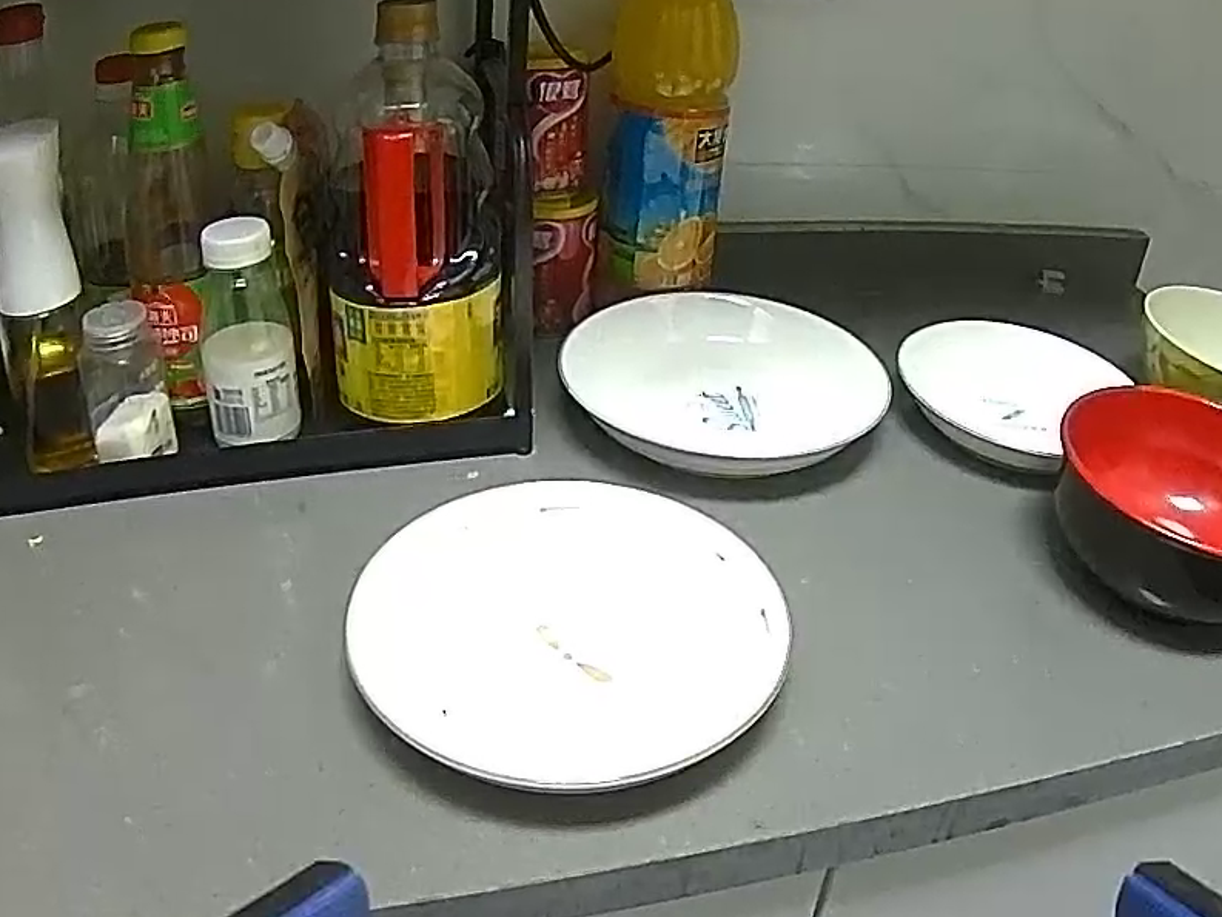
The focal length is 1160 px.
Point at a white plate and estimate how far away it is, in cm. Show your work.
Position in the image: (557, 637)
Endpoints: (345, 636), (789, 636)
Size in pixels = 789 − 345 = 444 px
Actual size ≈ 19.6 cm
Depth = focal length × actual size ÷ size in pixels = 1160 × 19.6 ÷ 444 = 51.2 cm
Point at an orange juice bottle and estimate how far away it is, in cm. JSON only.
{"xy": [677, 39], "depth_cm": 64.0}
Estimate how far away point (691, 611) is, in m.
0.542
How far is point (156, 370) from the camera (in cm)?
56.5
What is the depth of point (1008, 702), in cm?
54.2
